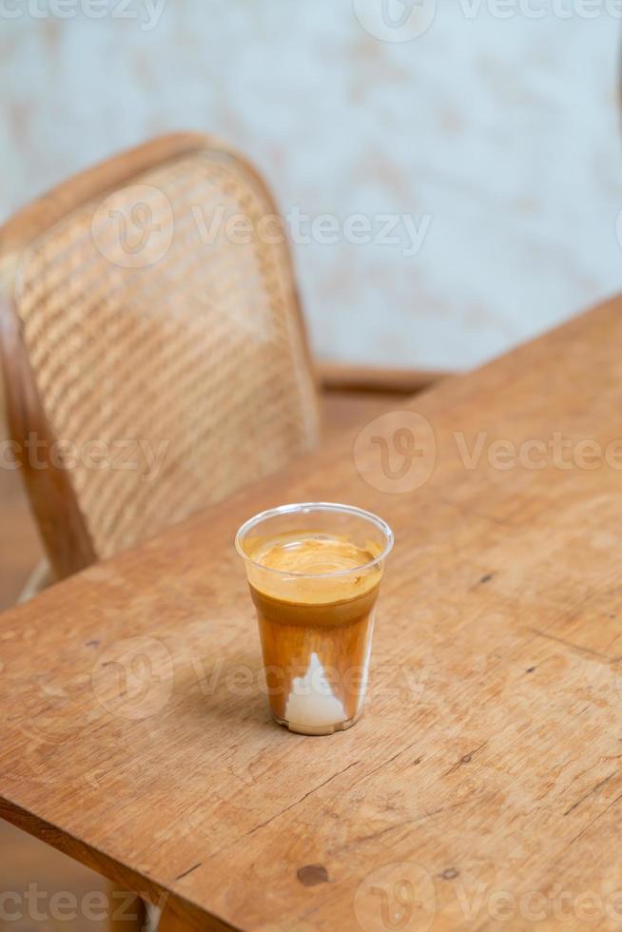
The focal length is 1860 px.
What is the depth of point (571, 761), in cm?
95.0
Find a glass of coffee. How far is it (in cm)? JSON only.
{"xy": [316, 607], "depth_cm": 95.4}
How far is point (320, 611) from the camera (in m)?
0.956
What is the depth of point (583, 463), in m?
1.246
